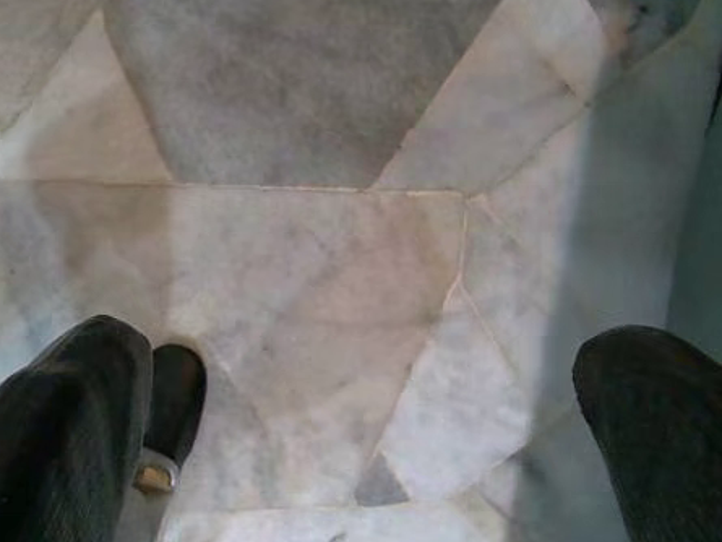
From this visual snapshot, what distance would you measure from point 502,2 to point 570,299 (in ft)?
1.05

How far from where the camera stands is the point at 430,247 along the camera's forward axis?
0.69 m

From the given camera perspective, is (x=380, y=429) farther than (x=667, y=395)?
Yes

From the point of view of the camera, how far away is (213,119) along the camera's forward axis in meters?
0.65

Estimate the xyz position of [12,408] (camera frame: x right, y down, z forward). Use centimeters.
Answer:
(-3.8, 1.5, 6.8)

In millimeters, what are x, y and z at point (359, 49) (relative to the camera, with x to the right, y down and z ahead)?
(-3, -222, 681)

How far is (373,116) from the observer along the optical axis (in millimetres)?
682

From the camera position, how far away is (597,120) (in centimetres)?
74.2

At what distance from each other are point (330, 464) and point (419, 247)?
0.784 ft

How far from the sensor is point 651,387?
3.33 inches

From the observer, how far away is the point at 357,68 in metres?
0.68

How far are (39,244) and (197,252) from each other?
147 mm

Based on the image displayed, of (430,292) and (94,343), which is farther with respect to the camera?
(430,292)

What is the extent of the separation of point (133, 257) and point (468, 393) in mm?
366

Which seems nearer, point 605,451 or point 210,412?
point 605,451

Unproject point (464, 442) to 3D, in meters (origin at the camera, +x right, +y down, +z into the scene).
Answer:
(0.107, 0.179, 0.697)

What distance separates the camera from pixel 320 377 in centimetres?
66.3

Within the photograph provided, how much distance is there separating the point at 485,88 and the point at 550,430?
368 millimetres

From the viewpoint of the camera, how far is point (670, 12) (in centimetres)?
76.8

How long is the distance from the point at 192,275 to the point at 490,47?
15.28 inches

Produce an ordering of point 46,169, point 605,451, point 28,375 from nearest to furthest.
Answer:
point 28,375 → point 605,451 → point 46,169

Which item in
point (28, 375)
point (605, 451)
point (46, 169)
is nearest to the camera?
point (28, 375)

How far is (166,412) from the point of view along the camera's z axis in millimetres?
574
